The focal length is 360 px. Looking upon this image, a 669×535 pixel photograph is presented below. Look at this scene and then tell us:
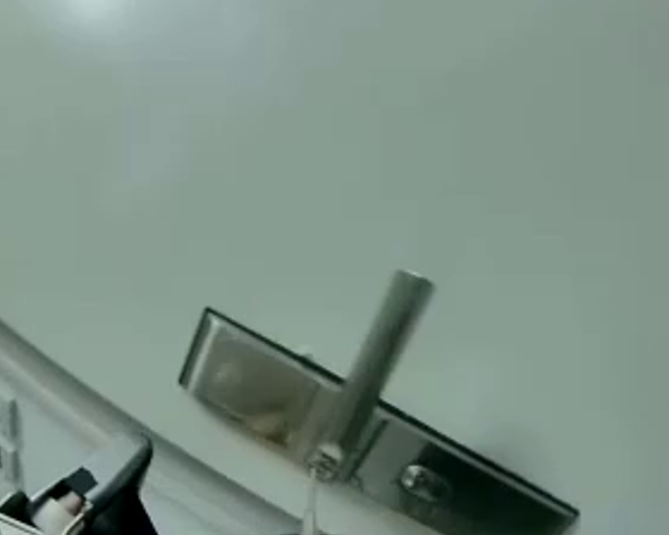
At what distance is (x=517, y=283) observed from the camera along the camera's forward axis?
221mm

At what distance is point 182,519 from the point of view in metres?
0.333

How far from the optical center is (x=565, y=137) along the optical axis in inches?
8.52

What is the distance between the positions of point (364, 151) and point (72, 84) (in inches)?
10.60

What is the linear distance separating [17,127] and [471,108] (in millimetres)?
400

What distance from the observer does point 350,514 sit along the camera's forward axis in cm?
24.0

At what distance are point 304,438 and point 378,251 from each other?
142 mm

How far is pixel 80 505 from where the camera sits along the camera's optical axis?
16.8cm

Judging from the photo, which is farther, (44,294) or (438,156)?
(44,294)

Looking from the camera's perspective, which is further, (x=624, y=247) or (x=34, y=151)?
(x=34, y=151)

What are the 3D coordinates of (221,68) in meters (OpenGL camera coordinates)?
(-0.080, 0.150, -0.257)

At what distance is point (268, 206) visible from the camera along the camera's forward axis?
24.9cm

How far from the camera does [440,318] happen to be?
22.9 cm

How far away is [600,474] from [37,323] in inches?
19.97

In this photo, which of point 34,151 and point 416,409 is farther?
point 34,151

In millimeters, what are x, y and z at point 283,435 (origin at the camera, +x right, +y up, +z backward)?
(-38, -123, -244)

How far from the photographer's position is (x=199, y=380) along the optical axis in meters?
0.255
